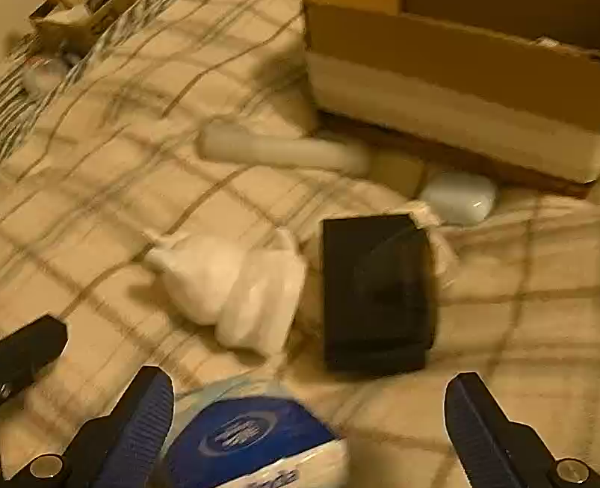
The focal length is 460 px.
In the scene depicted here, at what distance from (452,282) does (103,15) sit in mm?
590

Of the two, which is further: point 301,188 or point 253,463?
point 301,188

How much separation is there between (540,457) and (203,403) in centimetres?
11.6

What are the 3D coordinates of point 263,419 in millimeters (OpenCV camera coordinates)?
(-12, 55, 137)

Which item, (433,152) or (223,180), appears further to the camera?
(433,152)

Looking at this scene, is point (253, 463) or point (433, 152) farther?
point (433, 152)

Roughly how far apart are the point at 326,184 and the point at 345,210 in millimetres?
26

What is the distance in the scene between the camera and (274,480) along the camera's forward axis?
0.374 feet

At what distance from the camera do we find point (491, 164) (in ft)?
0.980

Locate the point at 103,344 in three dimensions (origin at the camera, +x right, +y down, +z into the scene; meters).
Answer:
(-0.086, 0.043, 0.185)

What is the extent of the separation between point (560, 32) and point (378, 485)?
0.410 metres

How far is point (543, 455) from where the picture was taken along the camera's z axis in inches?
2.93

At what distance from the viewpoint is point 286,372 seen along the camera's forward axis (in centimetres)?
20.0

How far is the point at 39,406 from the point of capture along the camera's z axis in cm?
16.2

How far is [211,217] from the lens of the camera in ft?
0.805

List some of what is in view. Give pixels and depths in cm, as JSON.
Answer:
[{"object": "tissue pack", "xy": [255, 459], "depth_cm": 11.8}]

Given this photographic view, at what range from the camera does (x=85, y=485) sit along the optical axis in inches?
2.70

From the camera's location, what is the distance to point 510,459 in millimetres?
75
